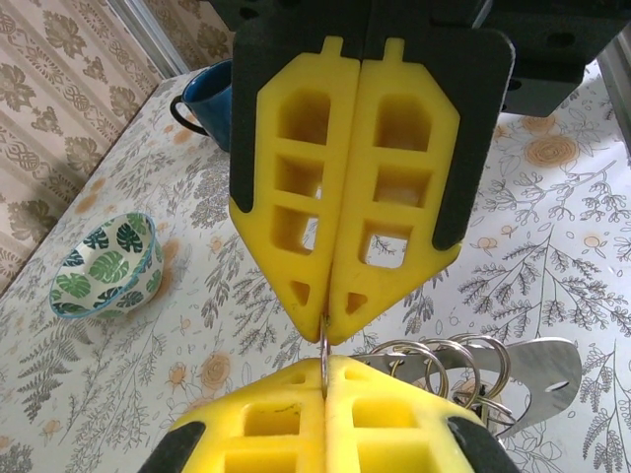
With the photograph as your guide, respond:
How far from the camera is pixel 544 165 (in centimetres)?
31.7

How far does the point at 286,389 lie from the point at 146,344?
33.5cm

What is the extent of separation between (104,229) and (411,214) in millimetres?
424

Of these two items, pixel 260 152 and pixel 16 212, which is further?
pixel 16 212

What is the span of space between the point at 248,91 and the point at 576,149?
332 millimetres

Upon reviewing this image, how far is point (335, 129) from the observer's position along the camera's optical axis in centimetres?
7.4

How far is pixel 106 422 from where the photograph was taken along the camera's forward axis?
0.33m

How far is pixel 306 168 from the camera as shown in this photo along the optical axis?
83 millimetres

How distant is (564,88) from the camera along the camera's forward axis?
9.9 centimetres

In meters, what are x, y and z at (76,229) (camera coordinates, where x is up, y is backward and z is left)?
(0.011, -0.546, 0.348)

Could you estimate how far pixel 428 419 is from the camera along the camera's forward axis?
0.209ft

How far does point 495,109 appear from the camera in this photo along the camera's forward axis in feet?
0.22

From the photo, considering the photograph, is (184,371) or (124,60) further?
(124,60)

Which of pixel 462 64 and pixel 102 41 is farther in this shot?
pixel 102 41

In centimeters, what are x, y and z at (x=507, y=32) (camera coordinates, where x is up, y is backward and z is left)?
(4.8, -8.9, -4.4)

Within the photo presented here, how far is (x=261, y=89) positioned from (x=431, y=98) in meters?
0.03

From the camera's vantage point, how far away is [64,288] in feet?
1.26

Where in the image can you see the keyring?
[323, 347]
